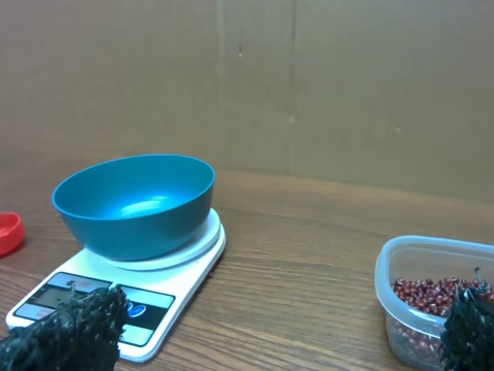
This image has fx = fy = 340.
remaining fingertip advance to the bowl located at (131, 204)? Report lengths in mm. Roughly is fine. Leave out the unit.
310
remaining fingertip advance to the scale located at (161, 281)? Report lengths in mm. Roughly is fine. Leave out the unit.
195
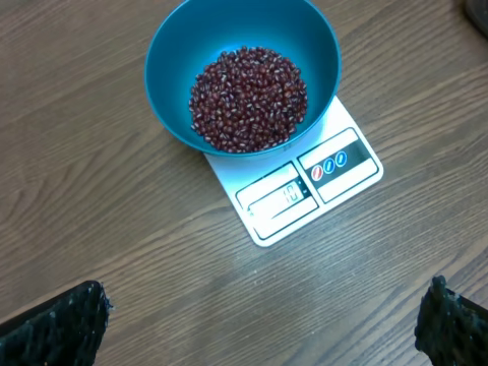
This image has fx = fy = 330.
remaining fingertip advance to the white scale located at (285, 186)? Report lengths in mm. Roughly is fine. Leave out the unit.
230
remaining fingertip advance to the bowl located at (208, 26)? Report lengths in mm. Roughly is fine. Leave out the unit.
291
